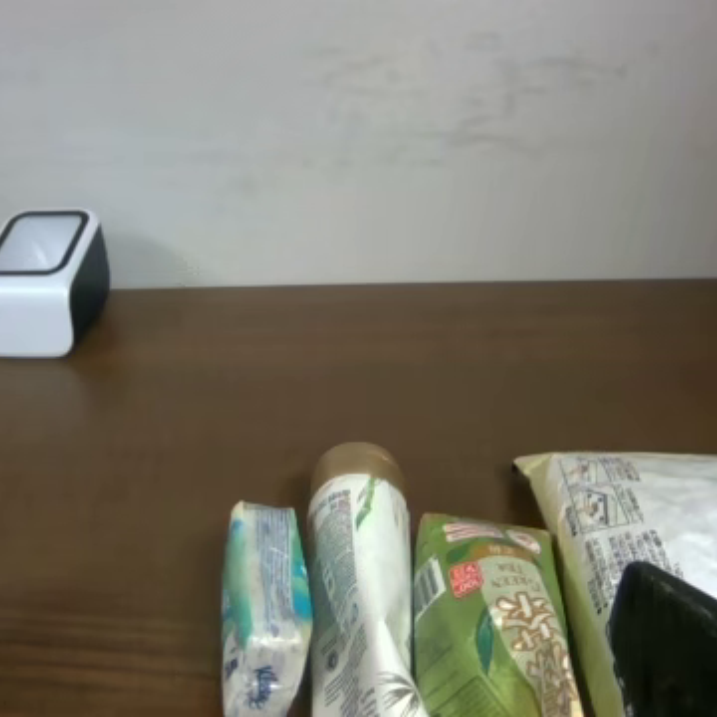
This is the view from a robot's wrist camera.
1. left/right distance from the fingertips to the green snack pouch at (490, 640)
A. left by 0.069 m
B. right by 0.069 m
B
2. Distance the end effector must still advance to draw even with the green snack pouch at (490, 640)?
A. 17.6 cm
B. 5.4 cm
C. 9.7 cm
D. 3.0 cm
C
